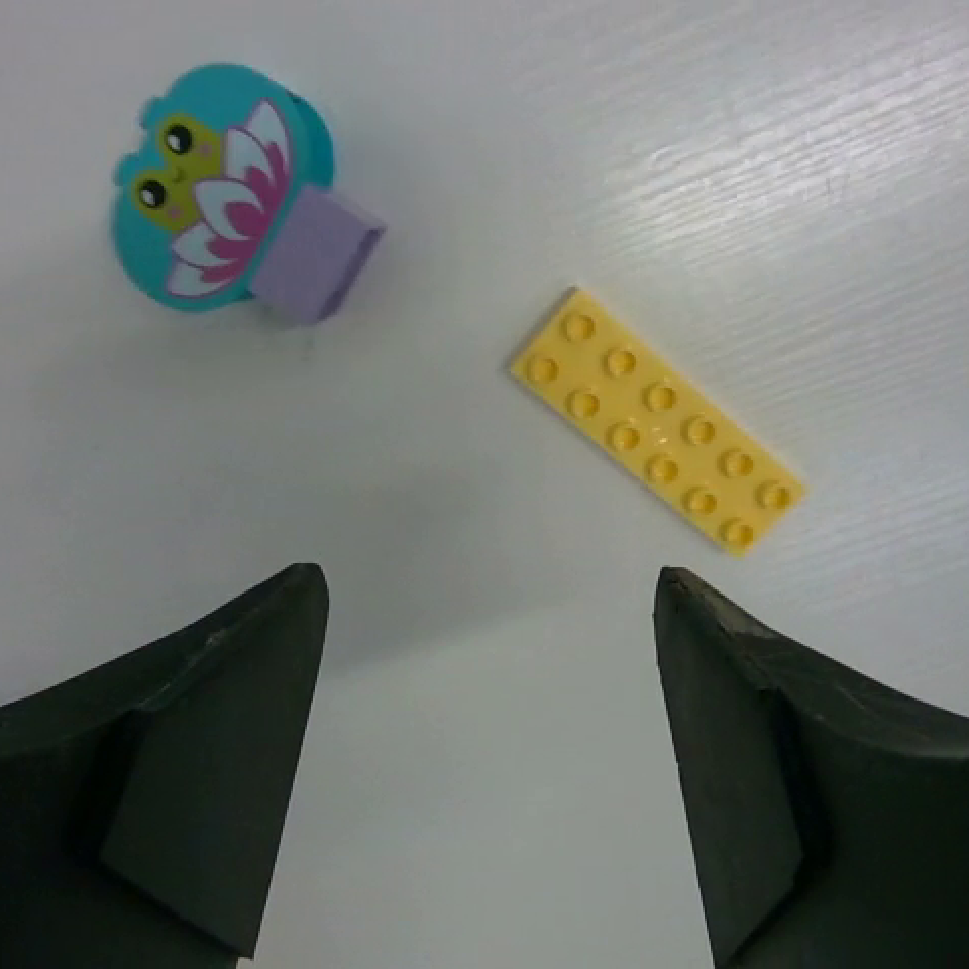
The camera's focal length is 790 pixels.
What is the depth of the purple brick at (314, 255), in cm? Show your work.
True size: about 3.3 cm
Edge pixels: (281, 312), (347, 201)
Size in pixels = sqrt((347 - 281)^2 + (312 - 201)^2) = 129 px
Depth = focal length * true size / size in pixels = 790 * 3.3 / 129 = 20.2 cm
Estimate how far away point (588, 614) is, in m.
0.267
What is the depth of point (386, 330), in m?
0.238
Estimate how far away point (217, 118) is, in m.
0.193
